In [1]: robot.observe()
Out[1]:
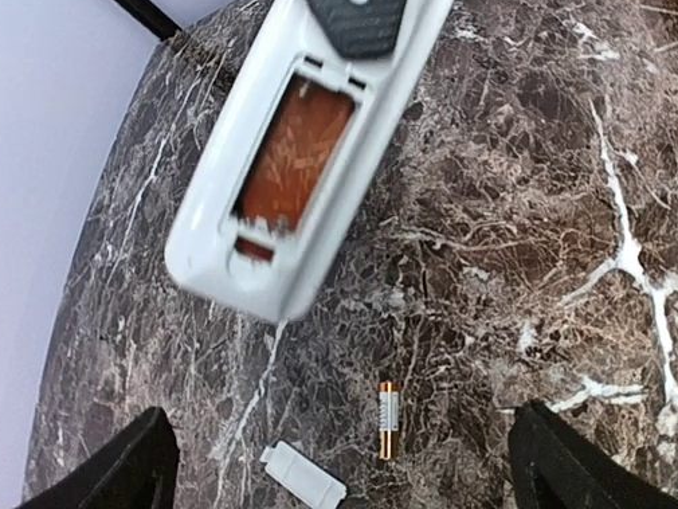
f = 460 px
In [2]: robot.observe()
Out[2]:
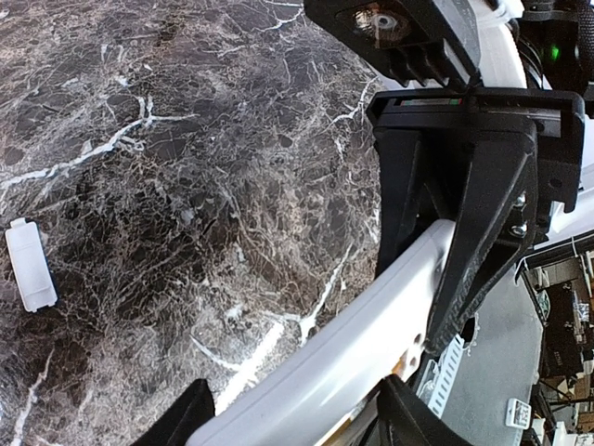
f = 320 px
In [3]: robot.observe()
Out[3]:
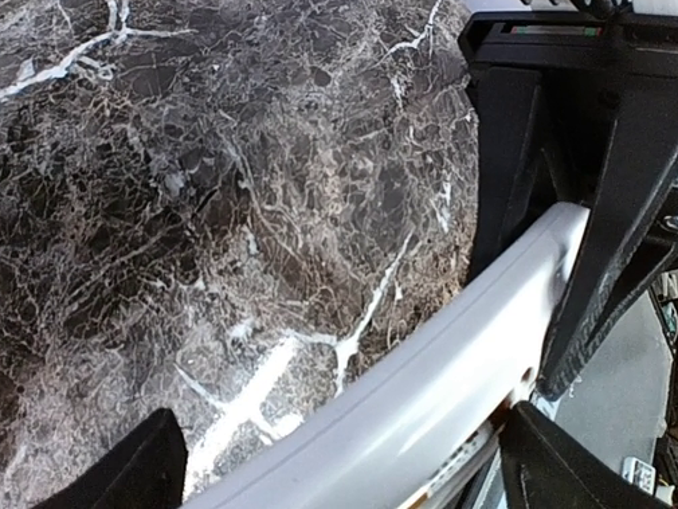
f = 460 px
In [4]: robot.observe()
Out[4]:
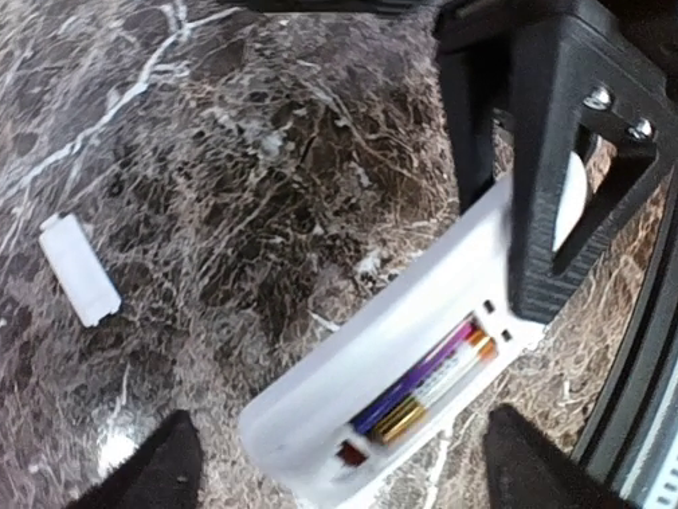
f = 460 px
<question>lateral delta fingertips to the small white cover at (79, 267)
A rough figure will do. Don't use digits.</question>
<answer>One hundred thirty-four millimetres to the left.</answer>
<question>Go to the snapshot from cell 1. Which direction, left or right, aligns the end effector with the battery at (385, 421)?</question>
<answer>Right.</answer>
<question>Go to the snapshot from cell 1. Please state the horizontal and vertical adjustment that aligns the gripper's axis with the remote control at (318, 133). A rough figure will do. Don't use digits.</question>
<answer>Seven millimetres to the left; forty-nine millimetres up.</answer>
